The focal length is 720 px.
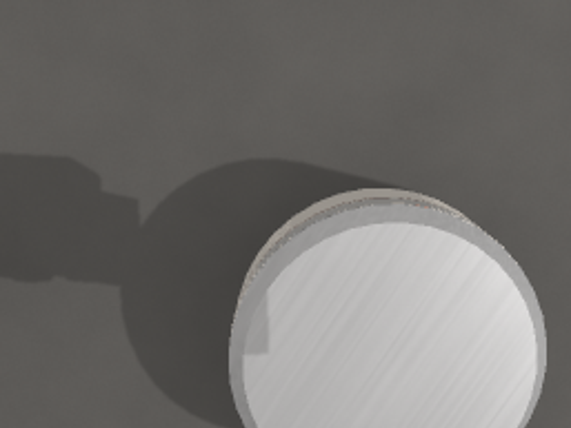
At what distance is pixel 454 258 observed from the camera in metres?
0.180

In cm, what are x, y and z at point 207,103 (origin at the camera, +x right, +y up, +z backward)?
(-2.2, 3.2, -20.8)

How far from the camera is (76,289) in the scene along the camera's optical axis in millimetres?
219

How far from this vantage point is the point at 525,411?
0.188 meters

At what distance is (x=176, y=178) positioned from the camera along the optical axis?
21.2cm

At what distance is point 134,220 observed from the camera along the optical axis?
0.703ft

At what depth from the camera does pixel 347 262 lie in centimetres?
18.0

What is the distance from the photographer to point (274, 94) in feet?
0.679

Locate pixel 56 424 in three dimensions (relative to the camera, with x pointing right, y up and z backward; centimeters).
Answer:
(-7.0, -6.5, -22.7)

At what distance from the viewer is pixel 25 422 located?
227 millimetres

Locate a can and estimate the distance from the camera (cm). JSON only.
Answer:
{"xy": [385, 349], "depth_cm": 18.5}
